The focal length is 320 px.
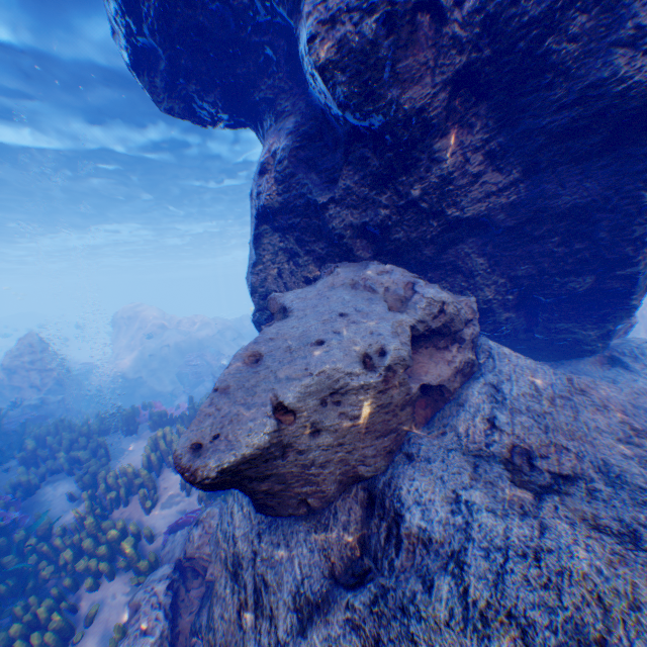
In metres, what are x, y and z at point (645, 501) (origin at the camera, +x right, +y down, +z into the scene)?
(2.55, 1.42, 2.57)

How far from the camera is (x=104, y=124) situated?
512 inches

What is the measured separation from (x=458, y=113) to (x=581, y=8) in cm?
120

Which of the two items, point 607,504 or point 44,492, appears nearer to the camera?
point 607,504

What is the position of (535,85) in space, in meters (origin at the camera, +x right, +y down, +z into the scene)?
(2.24, -2.51, 3.42)

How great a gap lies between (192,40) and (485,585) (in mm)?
6352

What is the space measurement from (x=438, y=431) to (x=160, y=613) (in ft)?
13.7

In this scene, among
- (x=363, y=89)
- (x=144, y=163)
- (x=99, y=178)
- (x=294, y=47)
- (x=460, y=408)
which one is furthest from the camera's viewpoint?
(x=99, y=178)

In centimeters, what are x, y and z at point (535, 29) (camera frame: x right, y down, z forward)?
(204, -282, 311)

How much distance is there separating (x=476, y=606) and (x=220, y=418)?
2.26 m

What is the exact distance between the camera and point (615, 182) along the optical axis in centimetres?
373

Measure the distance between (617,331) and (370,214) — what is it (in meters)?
5.24

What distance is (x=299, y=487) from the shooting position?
3.03m

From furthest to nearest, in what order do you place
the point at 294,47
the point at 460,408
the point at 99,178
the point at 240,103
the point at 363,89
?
the point at 99,178
the point at 240,103
the point at 294,47
the point at 460,408
the point at 363,89

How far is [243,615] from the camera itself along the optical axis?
281cm

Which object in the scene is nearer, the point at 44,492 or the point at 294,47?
the point at 294,47

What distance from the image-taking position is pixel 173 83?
15.0 feet

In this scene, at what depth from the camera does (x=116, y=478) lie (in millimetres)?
7027

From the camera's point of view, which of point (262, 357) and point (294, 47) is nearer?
point (262, 357)

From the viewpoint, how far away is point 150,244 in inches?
1513

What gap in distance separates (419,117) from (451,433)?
11.4 ft

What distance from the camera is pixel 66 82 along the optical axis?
10406 millimetres

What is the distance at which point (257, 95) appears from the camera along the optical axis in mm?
4793
